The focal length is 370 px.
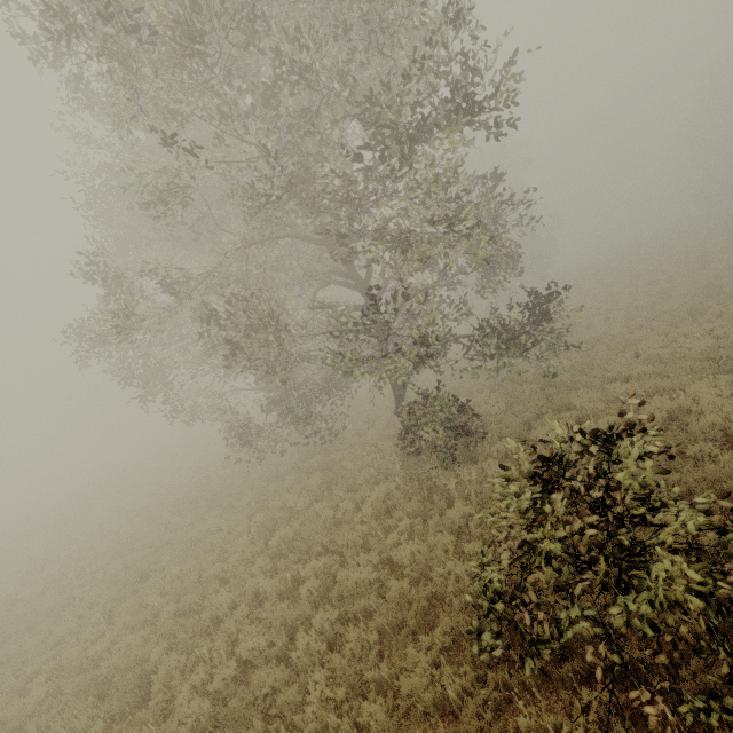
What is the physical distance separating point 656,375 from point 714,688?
369 inches

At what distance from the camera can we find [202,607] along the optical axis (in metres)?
9.41

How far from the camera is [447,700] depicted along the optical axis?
486 centimetres

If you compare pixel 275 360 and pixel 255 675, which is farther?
pixel 275 360

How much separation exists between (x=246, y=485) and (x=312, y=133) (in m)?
13.7

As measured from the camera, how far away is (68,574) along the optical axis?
14703 millimetres

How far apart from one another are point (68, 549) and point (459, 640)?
68.8ft

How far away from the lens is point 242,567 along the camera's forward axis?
9.73m

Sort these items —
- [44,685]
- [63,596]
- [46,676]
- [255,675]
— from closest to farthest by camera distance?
[255,675] < [44,685] < [46,676] < [63,596]

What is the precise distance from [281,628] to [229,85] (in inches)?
444

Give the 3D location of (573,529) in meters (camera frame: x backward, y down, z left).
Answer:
(-3.47, 1.55, -1.96)

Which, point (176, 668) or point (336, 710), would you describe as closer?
point (336, 710)

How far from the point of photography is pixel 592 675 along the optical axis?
13.8 ft

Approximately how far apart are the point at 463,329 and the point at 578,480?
33141 millimetres

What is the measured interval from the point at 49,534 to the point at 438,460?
80.7ft

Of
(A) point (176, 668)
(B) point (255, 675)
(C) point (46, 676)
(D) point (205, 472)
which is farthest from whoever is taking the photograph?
(D) point (205, 472)

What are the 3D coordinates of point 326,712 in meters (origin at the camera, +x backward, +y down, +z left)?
(-5.17, 4.89, 0.56)

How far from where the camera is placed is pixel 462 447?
1130cm

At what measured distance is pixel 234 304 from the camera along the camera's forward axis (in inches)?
551

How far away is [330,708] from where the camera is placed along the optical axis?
210 inches

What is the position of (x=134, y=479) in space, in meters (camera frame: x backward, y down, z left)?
(-28.25, 8.70, 17.88)

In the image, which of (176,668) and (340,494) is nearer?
(176,668)
